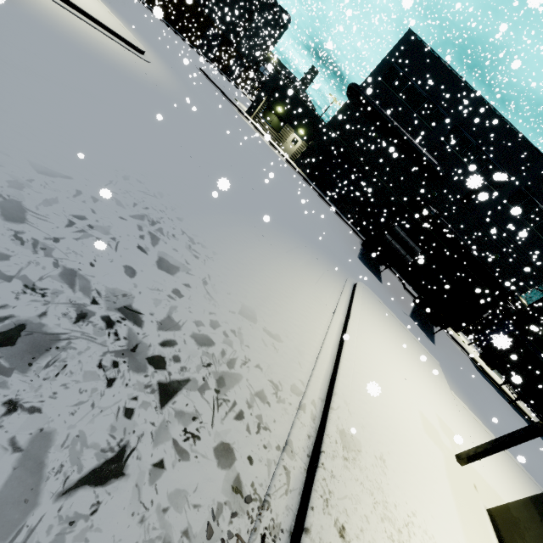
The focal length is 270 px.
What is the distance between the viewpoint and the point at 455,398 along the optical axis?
1030 cm

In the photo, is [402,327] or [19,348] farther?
[402,327]

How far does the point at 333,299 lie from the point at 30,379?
792 centimetres

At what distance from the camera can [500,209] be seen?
2480 centimetres

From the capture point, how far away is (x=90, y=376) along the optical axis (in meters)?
2.56

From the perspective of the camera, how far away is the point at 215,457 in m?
2.87

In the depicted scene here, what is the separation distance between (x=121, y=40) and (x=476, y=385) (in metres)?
27.0

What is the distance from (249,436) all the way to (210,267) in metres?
2.95

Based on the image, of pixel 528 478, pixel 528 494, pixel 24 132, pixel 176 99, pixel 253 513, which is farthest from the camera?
pixel 176 99

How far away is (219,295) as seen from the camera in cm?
479

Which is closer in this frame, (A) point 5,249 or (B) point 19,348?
(B) point 19,348

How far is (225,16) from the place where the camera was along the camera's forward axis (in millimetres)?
47531

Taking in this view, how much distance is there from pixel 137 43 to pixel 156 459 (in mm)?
18409

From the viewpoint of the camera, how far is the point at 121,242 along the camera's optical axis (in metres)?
4.02

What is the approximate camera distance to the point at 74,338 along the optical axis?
2.68 meters

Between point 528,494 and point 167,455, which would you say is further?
point 528,494

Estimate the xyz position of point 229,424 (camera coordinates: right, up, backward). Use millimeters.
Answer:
(-500, -1822, -3230)

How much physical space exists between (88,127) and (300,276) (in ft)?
20.5

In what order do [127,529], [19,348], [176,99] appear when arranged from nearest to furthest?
[127,529], [19,348], [176,99]

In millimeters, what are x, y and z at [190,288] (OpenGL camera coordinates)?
(-1311, -268, -4395)

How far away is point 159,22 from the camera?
34312mm

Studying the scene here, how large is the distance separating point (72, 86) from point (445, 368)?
59.4 feet

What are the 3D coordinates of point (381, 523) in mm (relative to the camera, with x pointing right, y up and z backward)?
(1405, -3228, -3473)
